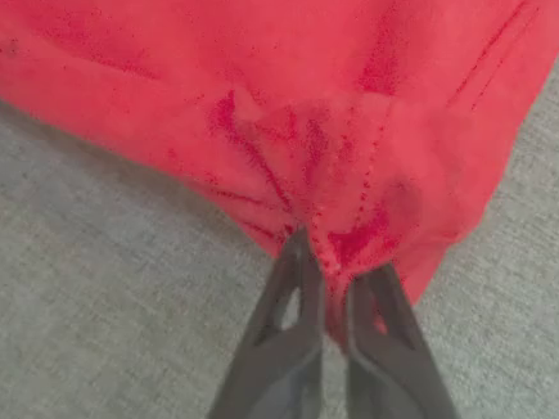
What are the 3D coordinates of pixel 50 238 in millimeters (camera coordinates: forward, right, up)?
(141, -49, -6)

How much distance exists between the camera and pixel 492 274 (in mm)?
144

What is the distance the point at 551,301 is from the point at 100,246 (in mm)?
101

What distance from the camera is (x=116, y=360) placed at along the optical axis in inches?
5.21

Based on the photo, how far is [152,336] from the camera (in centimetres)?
13.4

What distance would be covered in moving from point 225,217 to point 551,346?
77 millimetres

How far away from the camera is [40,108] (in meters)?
0.144

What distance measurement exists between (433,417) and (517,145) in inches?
4.17

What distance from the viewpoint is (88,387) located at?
13.0cm

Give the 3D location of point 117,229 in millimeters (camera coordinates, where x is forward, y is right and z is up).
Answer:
(143, -35, -4)

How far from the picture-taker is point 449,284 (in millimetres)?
142

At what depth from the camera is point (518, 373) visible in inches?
5.34

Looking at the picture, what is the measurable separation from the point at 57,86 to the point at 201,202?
41mm

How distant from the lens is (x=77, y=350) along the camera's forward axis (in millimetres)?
133

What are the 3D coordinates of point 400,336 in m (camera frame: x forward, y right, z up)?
(0.085, 0.016, -0.017)

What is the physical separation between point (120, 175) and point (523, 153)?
0.099 metres

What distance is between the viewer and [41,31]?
0.501 ft
